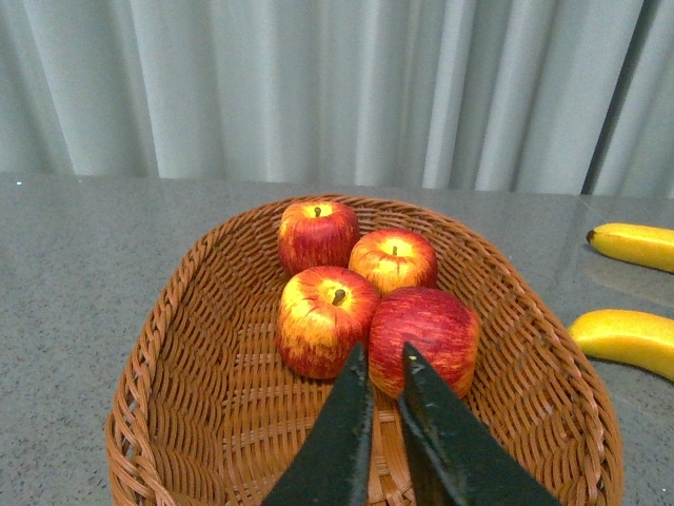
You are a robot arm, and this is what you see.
- Work out how far the spot at pixel (129, 482) is from the camera's viewpoint.
- Around 15.8 centimeters.
- Report the point-to-point distance between the spot at pixel (315, 380) and the spot at pixel (297, 99).
- Around 44.1 centimeters.
- Measure the straight-line distance from the spot at pixel (556, 115) to the spot at pixel (489, 449).
- Around 64.8 centimeters.
